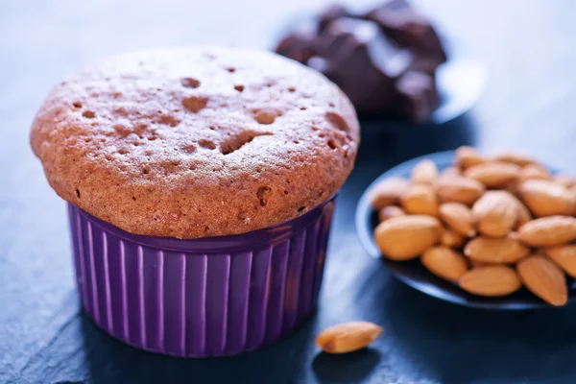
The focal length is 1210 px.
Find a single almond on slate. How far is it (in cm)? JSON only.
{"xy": [348, 337], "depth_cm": 38.1}
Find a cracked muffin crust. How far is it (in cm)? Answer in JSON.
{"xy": [195, 139], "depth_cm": 35.7}
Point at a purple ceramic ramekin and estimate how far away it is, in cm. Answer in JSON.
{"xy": [201, 284], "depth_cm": 36.1}
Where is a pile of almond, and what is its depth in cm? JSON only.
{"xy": [483, 224], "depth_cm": 39.4}
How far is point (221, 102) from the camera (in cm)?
37.3
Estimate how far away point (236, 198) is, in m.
0.343
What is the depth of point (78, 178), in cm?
34.7
